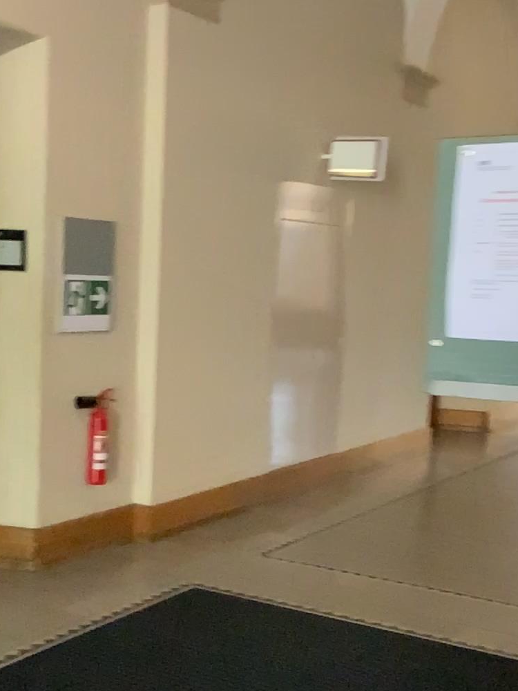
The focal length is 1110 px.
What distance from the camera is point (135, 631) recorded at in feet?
15.5

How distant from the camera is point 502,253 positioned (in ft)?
5.55

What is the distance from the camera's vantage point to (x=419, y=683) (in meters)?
4.32

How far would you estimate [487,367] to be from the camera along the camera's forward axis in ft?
5.58

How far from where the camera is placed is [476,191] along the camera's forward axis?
1712 mm
